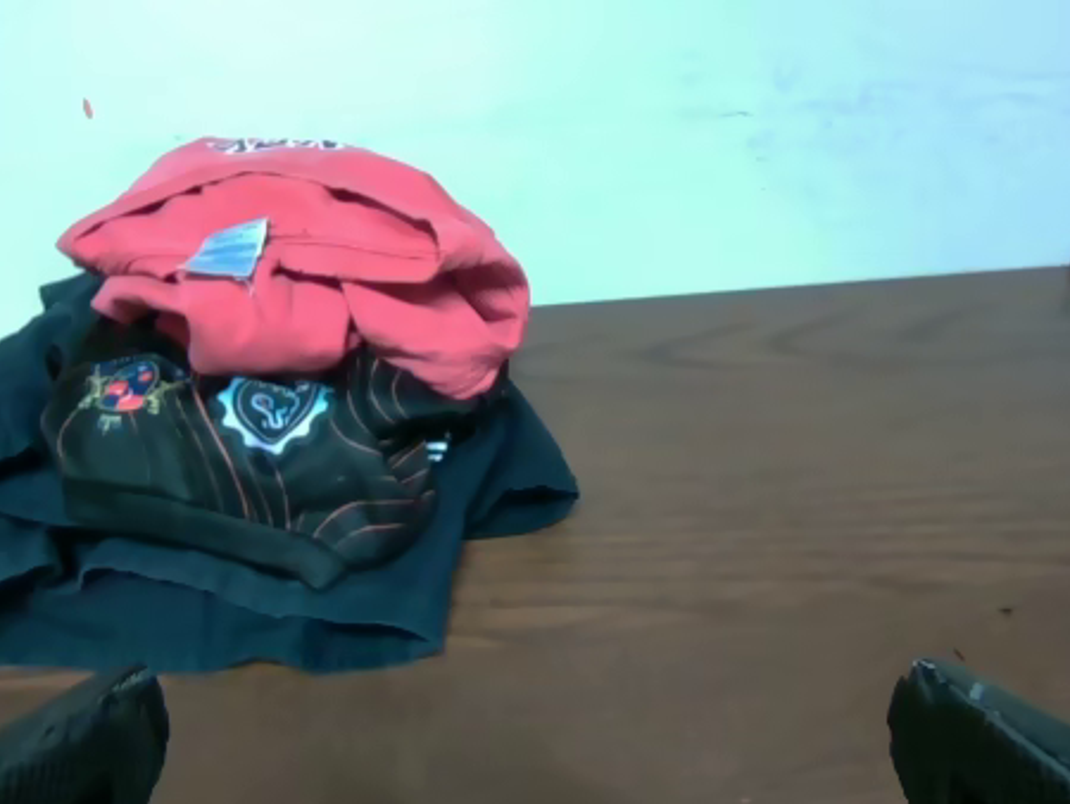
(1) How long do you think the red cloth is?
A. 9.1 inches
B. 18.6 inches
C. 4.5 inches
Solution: A
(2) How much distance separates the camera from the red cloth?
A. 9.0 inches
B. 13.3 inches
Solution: B
